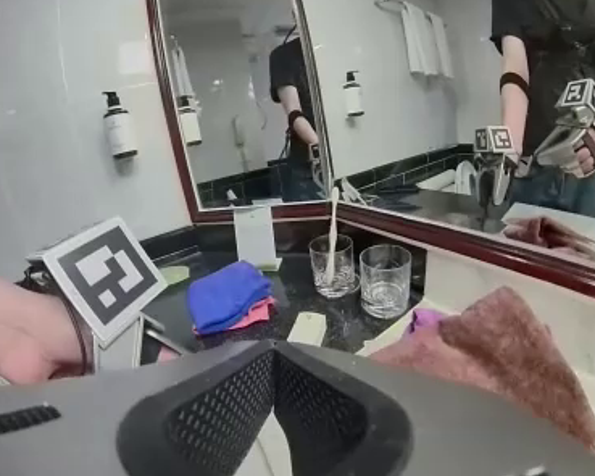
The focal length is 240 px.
In this photo, of the spot at [137, 249] and the spot at [158, 252], the one closer to the camera is the spot at [137, 249].
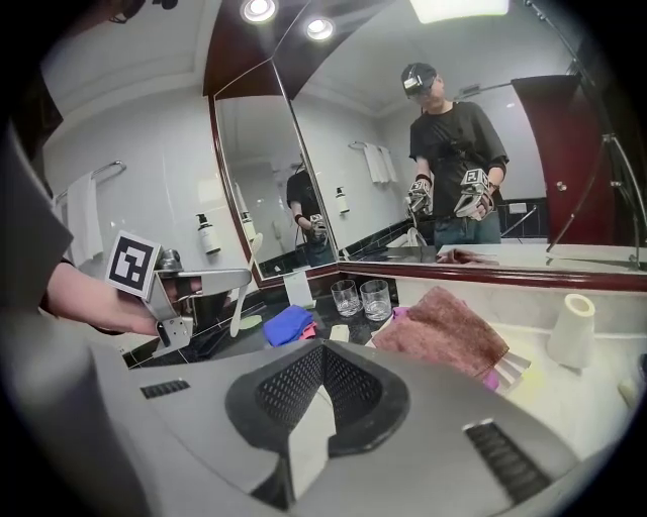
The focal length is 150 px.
In this photo, of the spot at [328, 359] and the spot at [256, 346], the one closer to the camera is the spot at [328, 359].
